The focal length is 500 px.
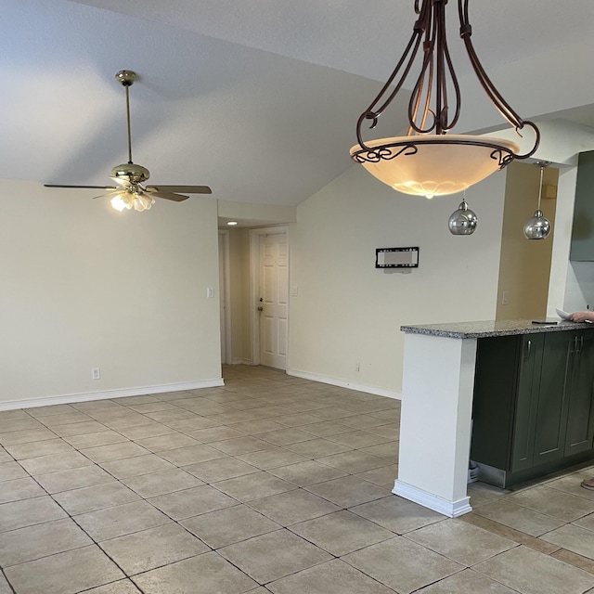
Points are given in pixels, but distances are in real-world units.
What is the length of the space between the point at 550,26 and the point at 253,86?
2.22m

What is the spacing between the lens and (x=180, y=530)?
269 centimetres

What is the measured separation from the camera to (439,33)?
4.85 feet

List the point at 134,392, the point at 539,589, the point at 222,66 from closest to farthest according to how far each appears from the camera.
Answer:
the point at 539,589 → the point at 222,66 → the point at 134,392

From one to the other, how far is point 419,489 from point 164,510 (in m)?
1.52

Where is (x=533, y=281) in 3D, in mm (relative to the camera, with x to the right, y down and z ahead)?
(2360, -153, 5023)

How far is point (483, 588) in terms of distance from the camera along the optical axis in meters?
2.19

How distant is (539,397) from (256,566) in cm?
208

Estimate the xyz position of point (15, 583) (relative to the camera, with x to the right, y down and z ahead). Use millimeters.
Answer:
(-1235, 1255, 2203)

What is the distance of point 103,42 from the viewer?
321 cm

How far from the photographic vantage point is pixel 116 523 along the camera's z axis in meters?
2.76

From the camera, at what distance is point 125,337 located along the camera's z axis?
5574 millimetres

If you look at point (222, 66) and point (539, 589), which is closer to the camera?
point (539, 589)

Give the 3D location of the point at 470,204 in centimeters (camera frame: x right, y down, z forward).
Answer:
(167, -89, 485)

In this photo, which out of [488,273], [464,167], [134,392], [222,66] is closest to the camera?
[464,167]

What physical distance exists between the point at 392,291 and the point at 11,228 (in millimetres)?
3952

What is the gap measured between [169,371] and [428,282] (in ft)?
10.2

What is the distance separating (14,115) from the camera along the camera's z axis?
3934 mm

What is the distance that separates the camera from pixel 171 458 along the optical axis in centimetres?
377

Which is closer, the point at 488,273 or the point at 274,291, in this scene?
the point at 488,273

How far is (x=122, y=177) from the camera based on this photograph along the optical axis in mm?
3475

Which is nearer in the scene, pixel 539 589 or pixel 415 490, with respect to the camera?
pixel 539 589

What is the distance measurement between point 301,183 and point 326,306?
157 cm
